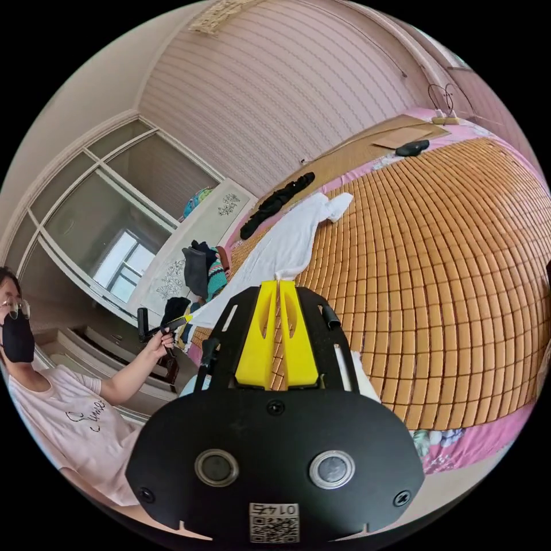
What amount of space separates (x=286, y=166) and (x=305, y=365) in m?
1.941

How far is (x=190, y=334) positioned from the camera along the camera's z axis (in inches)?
36.69

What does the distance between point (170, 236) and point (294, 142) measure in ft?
4.933

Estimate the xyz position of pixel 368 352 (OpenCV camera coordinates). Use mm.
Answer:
(156, 119, 232)

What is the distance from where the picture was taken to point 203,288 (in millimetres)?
985

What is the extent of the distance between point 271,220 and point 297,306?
3.439ft

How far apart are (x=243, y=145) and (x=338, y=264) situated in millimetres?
1827

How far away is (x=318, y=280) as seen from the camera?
0.422 m

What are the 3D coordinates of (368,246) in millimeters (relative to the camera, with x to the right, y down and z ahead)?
(228, -88, 355)

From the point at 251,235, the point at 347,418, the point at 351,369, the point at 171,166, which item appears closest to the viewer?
the point at 347,418

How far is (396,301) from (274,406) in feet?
0.954

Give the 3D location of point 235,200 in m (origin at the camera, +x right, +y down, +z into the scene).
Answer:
(-0.487, -0.978, 1.747)

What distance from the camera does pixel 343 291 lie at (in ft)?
1.113

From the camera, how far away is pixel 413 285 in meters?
0.227

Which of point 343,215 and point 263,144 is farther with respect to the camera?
point 263,144

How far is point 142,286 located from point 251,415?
150.2cm

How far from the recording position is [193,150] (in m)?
1.488

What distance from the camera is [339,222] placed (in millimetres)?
490

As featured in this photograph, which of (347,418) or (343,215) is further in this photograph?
(343,215)

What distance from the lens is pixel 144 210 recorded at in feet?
3.864

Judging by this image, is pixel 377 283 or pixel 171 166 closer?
pixel 377 283

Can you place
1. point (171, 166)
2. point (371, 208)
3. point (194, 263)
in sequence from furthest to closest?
point (171, 166)
point (194, 263)
point (371, 208)

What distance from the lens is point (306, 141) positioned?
1.199 meters
